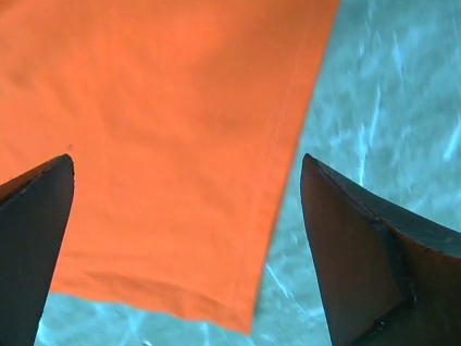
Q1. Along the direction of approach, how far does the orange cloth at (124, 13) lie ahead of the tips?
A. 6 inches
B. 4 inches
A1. B.

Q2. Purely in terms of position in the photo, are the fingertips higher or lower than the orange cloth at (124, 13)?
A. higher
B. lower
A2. B.

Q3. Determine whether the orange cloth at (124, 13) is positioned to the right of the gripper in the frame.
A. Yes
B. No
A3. B.

